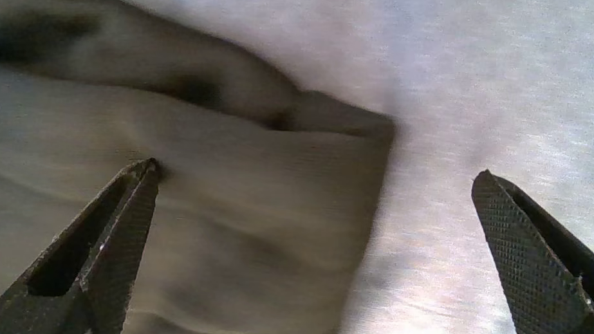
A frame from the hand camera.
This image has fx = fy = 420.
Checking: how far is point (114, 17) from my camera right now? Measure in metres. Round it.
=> 0.13 meters
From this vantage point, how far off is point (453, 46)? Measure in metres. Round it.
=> 0.12 meters
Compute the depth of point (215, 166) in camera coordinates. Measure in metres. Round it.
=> 0.11 meters
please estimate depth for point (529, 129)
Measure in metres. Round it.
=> 0.13 meters
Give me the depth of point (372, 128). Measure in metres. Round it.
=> 0.13 meters
